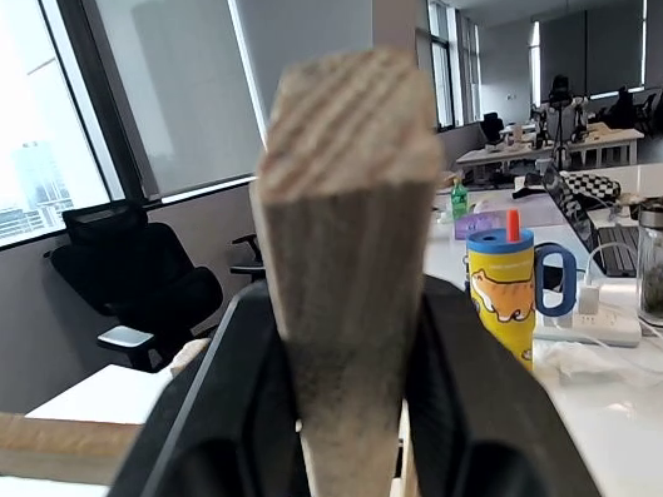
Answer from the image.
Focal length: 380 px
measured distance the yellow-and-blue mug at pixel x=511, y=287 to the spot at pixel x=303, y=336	0.487 m
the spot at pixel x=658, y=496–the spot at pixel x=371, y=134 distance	0.479 m
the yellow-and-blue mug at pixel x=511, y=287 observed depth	0.487 m
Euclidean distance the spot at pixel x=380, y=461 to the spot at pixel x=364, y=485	0.010 m
